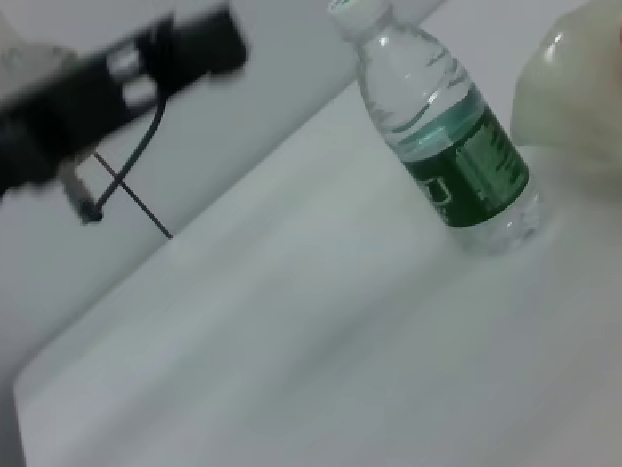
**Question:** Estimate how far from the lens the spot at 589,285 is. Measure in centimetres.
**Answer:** 51.6

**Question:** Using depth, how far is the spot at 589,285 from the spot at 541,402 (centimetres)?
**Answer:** 7.9

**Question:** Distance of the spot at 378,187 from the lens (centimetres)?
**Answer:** 75.8

